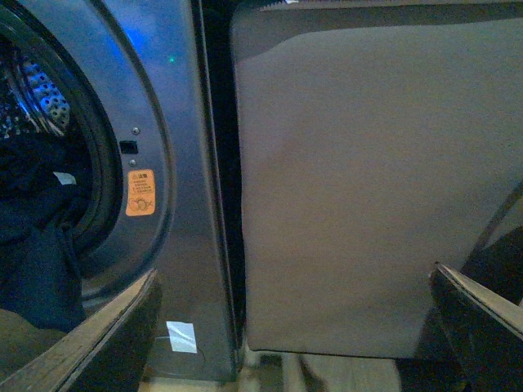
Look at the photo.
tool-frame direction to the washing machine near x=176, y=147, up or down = Down.
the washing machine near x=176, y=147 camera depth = 0.339 meters.
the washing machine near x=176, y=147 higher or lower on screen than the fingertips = Higher.
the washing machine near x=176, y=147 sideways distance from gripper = Left by 0.098 meters.
